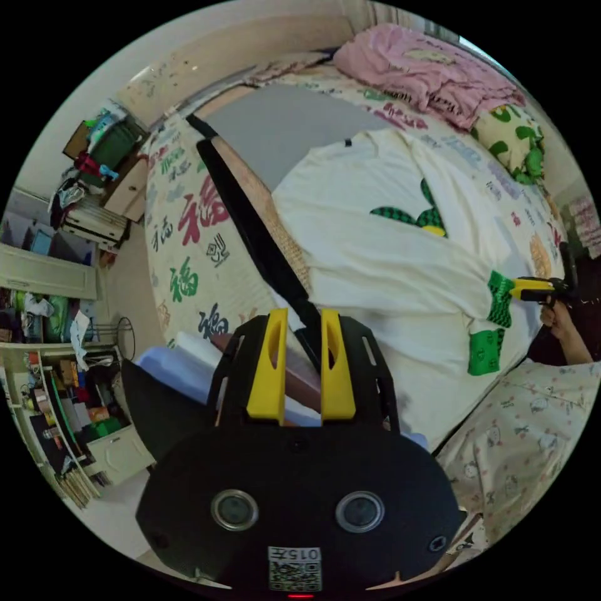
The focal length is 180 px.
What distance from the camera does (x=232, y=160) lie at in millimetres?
482

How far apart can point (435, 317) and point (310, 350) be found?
11.92 inches

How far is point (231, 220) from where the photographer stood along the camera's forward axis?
1.433 feet

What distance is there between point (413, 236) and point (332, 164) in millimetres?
306

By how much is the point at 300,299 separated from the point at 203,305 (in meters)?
0.286

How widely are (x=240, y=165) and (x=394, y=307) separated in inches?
25.98

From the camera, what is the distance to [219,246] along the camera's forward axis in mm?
449

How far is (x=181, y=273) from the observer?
487mm

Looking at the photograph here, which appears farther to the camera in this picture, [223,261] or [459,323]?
[223,261]

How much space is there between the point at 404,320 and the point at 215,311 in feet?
1.572

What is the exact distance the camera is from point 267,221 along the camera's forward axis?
0.429 metres

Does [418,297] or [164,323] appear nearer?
[418,297]

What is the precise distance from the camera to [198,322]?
1.515 ft

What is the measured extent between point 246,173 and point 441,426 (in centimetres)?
94.4

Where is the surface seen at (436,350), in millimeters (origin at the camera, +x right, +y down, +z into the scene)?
(312, 101, 333)

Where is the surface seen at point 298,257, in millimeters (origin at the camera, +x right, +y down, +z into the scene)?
(-10, -117, 407)

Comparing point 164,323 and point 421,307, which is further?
point 164,323

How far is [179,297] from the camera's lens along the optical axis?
48.3 cm

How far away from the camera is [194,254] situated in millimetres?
477

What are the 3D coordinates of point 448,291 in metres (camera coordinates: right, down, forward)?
(0.349, -0.037, 0.333)

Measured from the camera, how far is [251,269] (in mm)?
419
